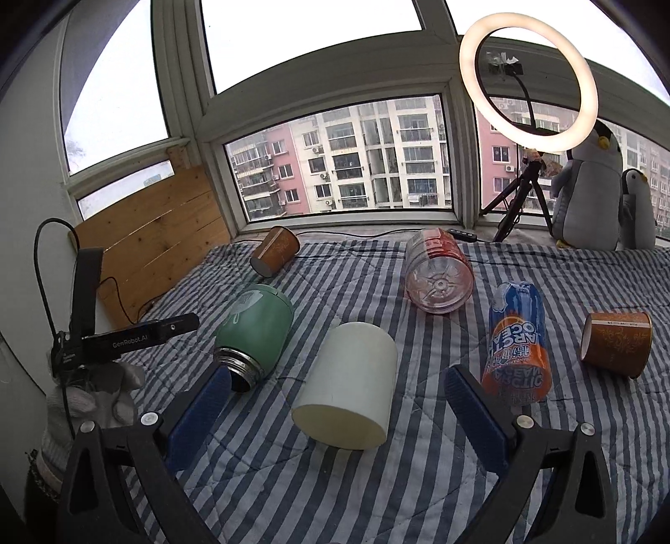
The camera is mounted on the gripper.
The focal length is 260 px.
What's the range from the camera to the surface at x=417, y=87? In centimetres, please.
39.8 cm
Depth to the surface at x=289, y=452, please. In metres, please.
0.195 m
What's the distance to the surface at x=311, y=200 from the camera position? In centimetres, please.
70.1 cm
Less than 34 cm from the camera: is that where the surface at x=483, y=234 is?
no
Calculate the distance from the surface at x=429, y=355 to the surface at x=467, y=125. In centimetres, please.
46.0 cm
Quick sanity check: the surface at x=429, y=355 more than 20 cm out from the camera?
yes
